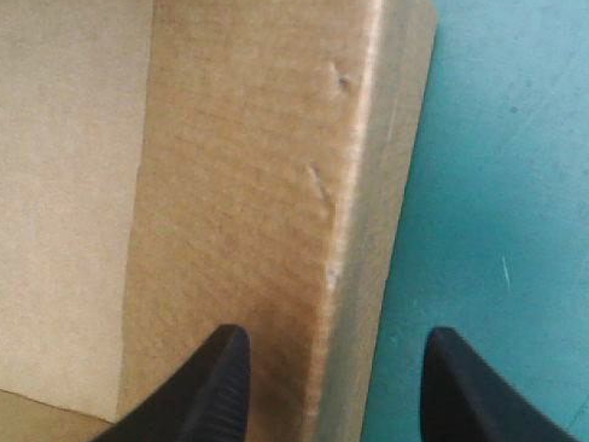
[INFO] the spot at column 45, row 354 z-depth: 26 cm.
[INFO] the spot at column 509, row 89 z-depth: 20 cm.
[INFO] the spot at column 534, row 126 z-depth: 20 cm.
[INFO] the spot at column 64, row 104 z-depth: 24 cm.
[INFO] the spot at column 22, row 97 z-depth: 25 cm.
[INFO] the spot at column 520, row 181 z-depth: 20 cm.
